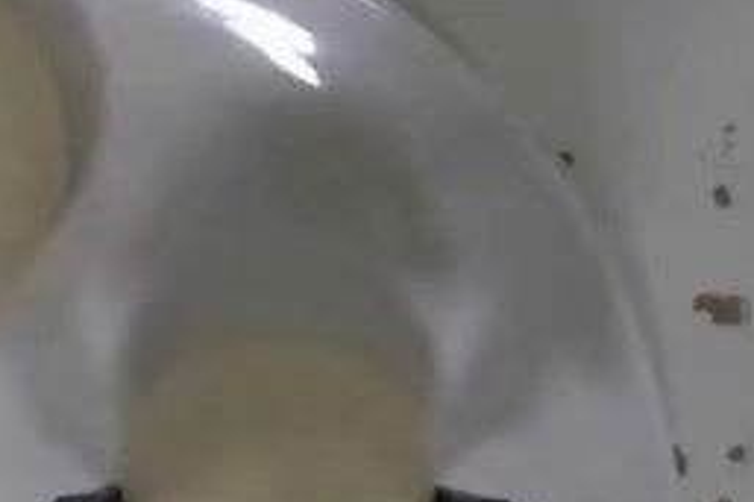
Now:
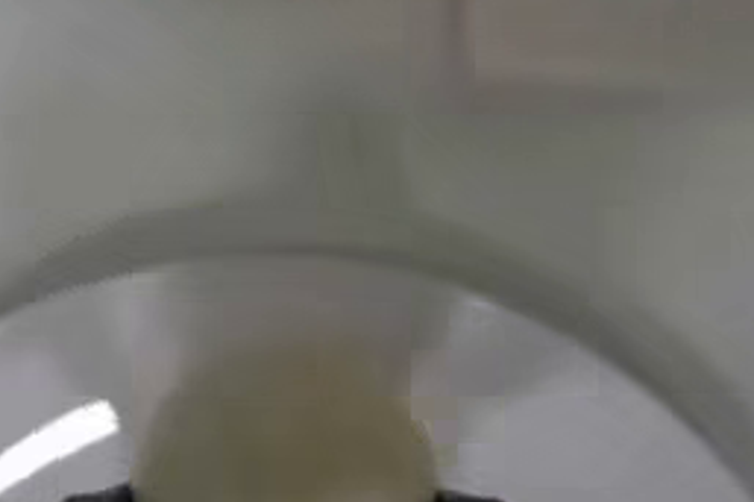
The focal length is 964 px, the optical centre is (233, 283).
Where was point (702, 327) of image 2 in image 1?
out of view
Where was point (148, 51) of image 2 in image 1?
out of view
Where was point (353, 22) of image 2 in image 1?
out of view
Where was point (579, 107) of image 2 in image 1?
out of view
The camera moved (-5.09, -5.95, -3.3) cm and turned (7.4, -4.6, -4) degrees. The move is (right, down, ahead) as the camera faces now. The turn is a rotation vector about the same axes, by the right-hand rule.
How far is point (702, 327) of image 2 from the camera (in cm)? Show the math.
In image 1: out of view, so can't triangulate
Estimated depth ≈ 28.5 cm
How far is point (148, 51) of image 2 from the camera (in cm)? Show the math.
In image 1: out of view, so can't triangulate
Estimated depth ≈ 28.8 cm
